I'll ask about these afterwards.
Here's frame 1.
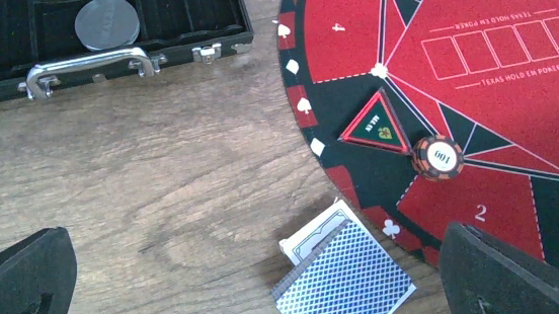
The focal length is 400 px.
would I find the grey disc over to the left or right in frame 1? left
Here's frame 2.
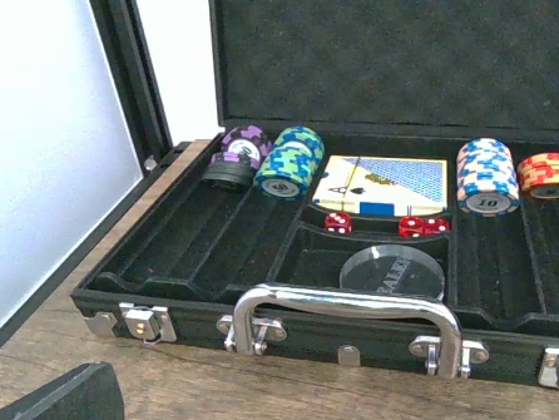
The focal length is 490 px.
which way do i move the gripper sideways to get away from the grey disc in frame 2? left
